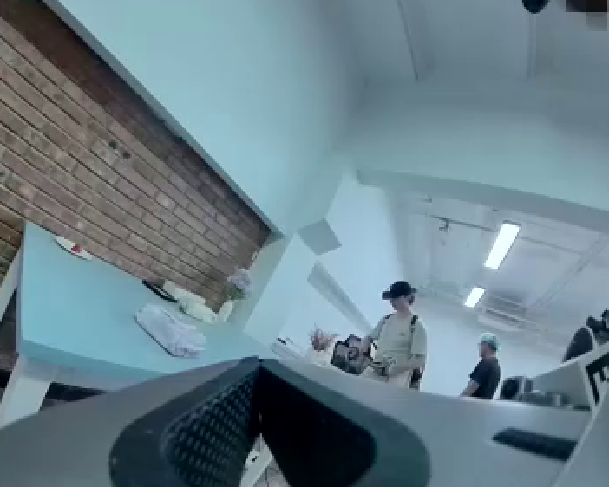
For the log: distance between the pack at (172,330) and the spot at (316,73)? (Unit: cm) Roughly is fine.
184 cm.

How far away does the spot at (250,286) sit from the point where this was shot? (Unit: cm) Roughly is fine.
144 cm.

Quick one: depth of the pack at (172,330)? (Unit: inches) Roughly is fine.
21 in.

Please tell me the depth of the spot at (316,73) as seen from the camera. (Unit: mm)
1662 mm.

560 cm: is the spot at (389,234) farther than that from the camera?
Nope.

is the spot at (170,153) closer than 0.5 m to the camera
Nope.

